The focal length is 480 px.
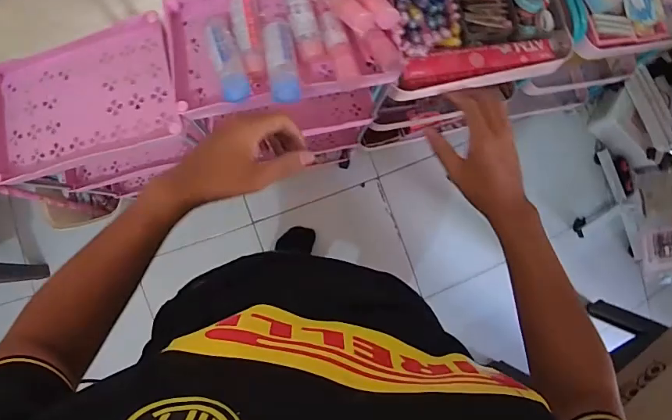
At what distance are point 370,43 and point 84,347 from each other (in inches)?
18.66

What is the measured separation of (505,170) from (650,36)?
0.631 metres

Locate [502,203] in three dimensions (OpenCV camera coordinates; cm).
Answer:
(18.0, -0.3, 50.4)

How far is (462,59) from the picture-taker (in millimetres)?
787

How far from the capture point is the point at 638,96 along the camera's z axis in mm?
1238

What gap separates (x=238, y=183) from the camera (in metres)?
0.468

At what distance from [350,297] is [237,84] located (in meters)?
0.371

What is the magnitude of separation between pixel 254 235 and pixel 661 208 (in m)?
1.079

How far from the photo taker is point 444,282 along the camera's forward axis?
4.736 feet

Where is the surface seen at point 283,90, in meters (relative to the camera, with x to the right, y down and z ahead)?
(-0.063, -0.145, 0.574)

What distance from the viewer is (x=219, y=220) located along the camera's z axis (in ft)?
4.482

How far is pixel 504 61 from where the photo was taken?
800 millimetres

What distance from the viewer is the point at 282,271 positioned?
70.3cm

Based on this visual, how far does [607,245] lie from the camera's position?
145.5cm

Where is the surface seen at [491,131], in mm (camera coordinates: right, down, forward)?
(173, -82, 509)

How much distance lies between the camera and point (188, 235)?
4.410ft
